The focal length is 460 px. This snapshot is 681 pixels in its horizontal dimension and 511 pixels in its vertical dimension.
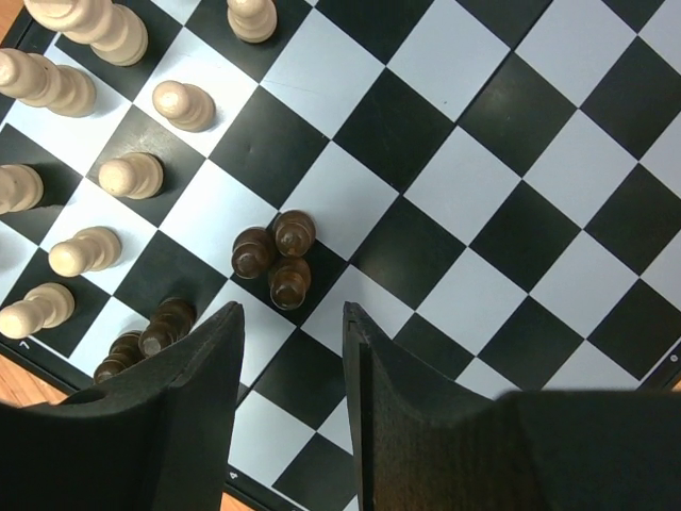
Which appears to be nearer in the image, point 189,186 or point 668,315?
point 189,186

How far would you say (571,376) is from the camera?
0.190 meters

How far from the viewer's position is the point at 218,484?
0.104 meters

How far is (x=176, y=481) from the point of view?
0.071m

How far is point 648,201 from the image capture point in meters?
0.179

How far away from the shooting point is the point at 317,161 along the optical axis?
164mm

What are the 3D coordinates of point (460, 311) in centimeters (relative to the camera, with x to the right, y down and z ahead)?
(4.6, 2.2, 18.0)

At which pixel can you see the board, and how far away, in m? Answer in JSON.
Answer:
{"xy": [502, 192], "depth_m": 0.173}

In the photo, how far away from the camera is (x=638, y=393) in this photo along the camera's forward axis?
35mm

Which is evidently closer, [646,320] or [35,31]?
[35,31]

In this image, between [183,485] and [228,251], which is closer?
[183,485]

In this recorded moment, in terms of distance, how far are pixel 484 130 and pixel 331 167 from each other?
0.057 m

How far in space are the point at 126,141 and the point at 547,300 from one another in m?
0.168

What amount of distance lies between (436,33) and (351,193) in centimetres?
6.2

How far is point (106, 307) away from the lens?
6.57 inches

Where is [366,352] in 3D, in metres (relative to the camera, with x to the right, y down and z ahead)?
(0.005, 0.021, 0.098)

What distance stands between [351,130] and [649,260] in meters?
0.126

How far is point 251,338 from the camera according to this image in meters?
0.174
